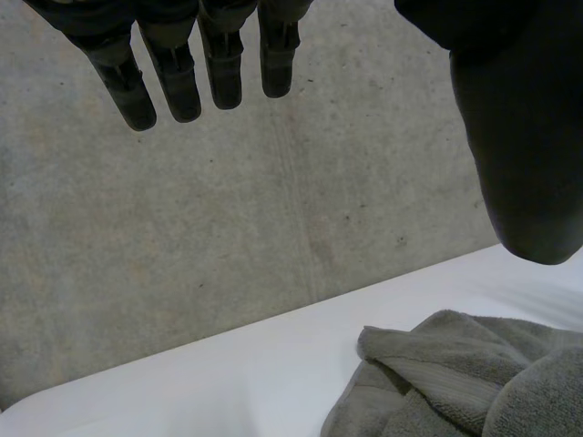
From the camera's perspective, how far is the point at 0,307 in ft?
1.894

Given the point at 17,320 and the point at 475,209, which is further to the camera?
the point at 475,209

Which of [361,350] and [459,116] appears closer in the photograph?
[361,350]

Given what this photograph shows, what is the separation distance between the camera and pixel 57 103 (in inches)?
22.18

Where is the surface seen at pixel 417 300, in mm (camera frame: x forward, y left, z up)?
(648, -228, -144)

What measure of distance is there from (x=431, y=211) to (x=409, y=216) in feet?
0.180

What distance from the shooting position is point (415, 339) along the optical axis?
1.422ft

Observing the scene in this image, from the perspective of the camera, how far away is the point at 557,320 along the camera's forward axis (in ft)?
1.672

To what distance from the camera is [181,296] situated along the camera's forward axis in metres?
0.654

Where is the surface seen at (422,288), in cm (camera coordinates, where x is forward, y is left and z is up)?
(69.5, -25.3, -13.0)

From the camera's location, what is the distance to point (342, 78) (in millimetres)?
687

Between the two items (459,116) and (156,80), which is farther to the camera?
(459,116)

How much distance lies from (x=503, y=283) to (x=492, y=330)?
22.5 cm

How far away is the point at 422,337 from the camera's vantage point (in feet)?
1.424

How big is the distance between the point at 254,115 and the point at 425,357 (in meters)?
0.481

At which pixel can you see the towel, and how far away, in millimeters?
[455,382], 350 millimeters

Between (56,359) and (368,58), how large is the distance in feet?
2.592

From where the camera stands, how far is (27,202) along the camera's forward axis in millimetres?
569
